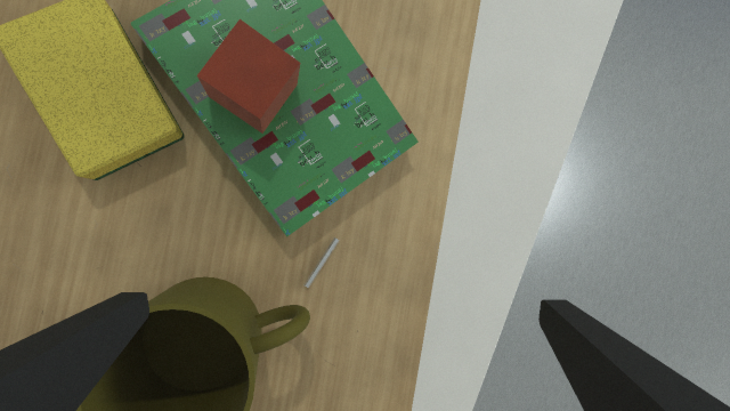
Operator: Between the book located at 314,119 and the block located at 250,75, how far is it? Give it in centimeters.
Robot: 6.5
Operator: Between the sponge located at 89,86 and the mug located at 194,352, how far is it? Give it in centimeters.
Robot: 20.1
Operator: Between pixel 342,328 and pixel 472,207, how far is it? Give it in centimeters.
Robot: 15.3
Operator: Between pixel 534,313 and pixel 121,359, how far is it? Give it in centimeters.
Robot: 137.0
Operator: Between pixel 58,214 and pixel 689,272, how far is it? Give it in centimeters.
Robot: 189.1
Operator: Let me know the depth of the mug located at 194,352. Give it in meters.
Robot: 0.312
